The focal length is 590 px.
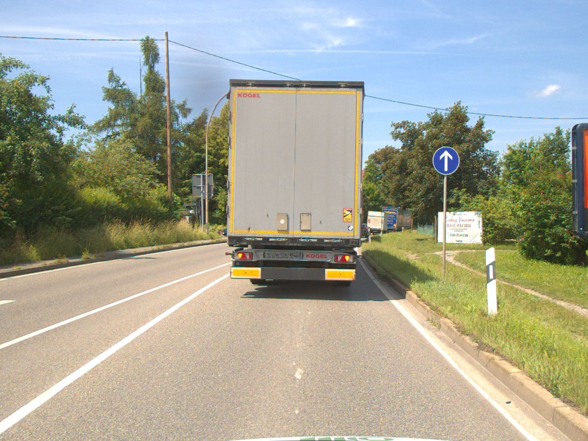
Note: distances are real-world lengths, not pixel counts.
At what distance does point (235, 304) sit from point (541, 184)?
1480 cm

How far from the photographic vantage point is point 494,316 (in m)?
7.93

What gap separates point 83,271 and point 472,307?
1141 cm

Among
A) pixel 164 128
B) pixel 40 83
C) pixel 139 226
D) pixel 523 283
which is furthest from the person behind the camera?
pixel 164 128

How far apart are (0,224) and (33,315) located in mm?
10129

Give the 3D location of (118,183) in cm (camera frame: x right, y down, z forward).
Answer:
(-819, -167, 2806)

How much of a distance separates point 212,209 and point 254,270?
178ft

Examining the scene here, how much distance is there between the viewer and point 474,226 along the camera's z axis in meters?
33.2

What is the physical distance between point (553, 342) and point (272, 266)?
6869mm

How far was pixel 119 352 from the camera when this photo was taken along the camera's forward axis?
22.0ft

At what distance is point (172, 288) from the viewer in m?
12.8

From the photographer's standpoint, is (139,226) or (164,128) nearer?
(139,226)

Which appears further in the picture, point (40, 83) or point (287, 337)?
point (40, 83)

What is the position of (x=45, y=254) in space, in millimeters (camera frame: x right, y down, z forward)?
(-7921, 1023, 19243)

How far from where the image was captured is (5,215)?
18.3 m

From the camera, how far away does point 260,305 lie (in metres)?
10.5

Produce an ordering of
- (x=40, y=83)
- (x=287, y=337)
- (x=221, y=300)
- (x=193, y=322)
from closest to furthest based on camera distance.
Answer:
(x=287, y=337)
(x=193, y=322)
(x=221, y=300)
(x=40, y=83)

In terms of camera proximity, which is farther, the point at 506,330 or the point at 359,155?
the point at 359,155

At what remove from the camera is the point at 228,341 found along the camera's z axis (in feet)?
24.4

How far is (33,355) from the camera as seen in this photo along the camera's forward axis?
670cm

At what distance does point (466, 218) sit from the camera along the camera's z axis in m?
33.7

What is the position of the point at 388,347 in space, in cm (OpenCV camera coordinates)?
(112, 143, 698)

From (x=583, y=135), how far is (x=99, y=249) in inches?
673
